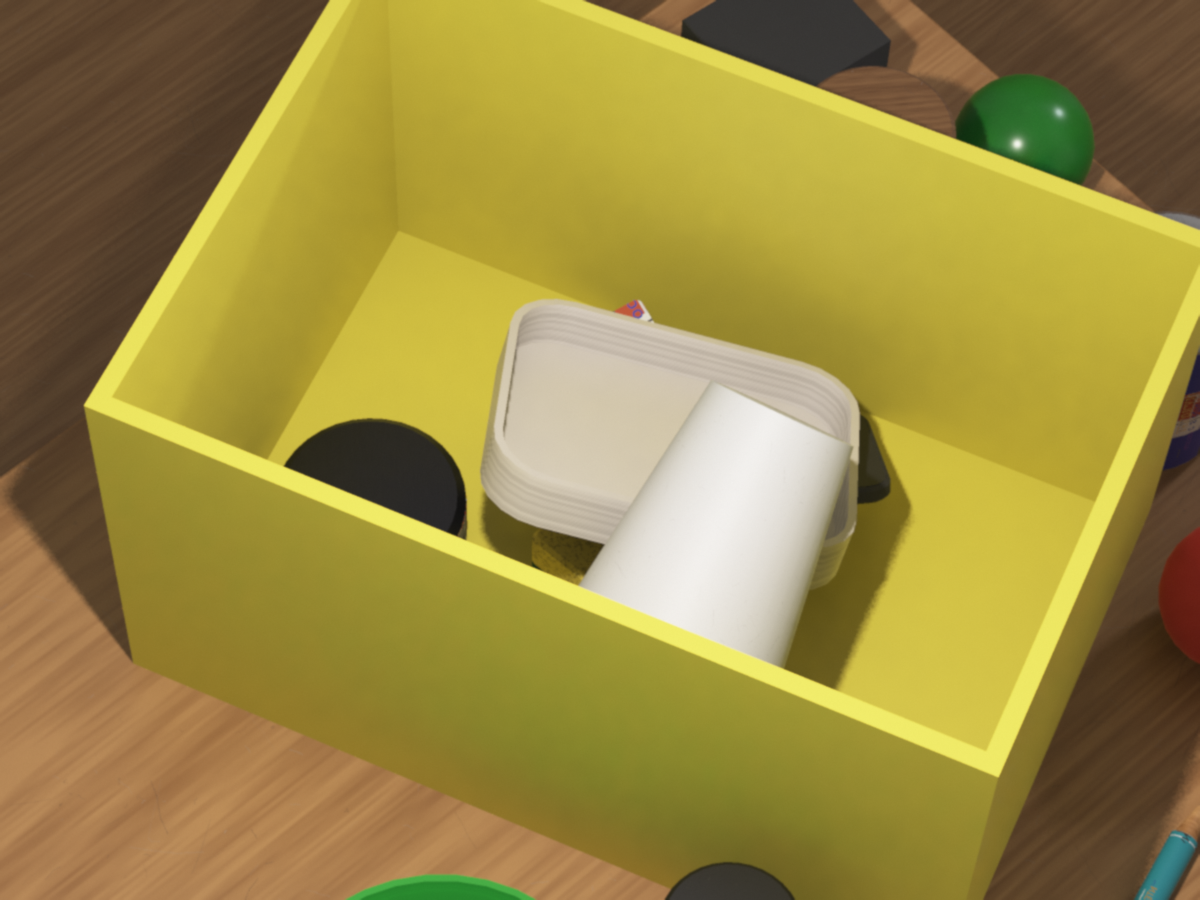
Question: Find the distance between the ball at (1030,125) and the surface at (1073,466). Use meters.
Answer: 0.16

Question: How far is the cup at (728,525) from me, looking through this camera (meters)?
Answer: 1.47

Question: Find the depth of the surface at (1073,466). Use meters.
Answer: 1.67

Question: Find the depth of the ball at (1030,125). Use meters.
Answer: 1.72

Question: At what distance from the camera does the surface at (1146,405) appear (meters)?
Answer: 1.46

Question: Not the pixel distance, the real one: how far is the surface at (934,665) from the cup at (728,525) (meters)?
Answer: 0.21

Question: Range to the surface at (792,449) (meters)?
Answer: 1.47

Question: How much distance separates the camera from the surface at (576,203) (meters)?
Answer: 1.67

